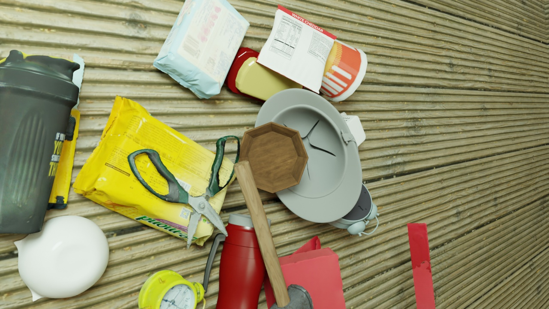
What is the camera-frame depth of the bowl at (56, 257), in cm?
53.9
